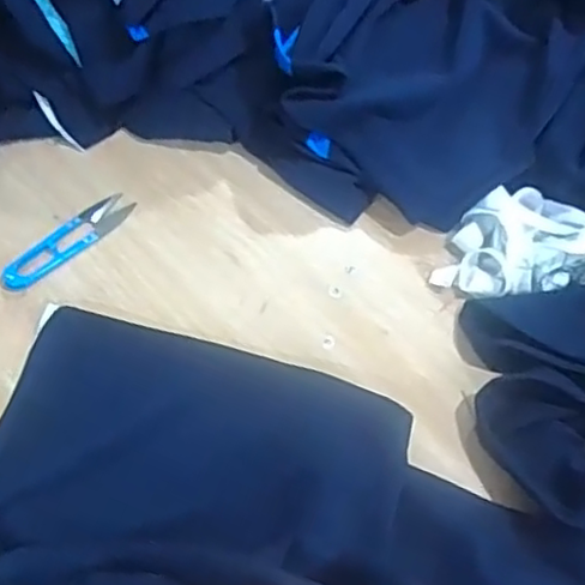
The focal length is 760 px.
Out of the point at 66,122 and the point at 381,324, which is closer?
the point at 381,324

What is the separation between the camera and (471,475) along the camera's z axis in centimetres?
51.7

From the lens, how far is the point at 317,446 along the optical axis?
0.502m

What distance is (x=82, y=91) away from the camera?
2.104 feet

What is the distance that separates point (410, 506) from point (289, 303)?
17.8cm

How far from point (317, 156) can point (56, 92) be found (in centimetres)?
22.7

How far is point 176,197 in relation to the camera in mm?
628

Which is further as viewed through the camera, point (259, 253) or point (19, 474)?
point (259, 253)

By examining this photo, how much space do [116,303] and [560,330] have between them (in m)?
0.332

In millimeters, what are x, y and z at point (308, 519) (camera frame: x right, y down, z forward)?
(10, 145, 480)

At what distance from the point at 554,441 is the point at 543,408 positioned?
0.028 metres

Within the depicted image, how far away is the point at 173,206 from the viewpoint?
0.623 metres

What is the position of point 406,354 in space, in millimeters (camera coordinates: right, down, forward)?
(85, 46, 572)

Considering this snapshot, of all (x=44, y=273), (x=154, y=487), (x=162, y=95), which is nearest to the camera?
(x=154, y=487)

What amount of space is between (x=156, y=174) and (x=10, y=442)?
256 mm

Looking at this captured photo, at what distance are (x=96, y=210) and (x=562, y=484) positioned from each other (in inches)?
15.68

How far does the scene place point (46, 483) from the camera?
0.481 meters

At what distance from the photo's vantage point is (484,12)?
0.600 meters

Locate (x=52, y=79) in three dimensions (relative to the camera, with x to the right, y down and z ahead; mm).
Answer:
(-202, -178, 635)

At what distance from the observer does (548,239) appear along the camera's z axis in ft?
1.909

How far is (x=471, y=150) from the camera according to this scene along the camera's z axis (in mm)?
622

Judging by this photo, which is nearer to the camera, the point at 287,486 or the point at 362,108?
the point at 287,486

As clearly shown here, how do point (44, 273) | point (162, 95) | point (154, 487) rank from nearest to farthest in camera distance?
1. point (154, 487)
2. point (44, 273)
3. point (162, 95)
